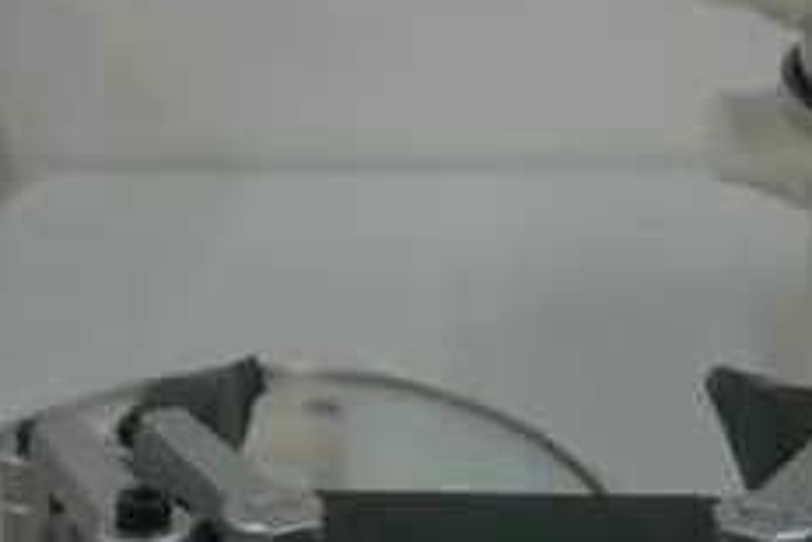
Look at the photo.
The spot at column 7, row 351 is 0cm above the tabletop.
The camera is 28cm above the tabletop.
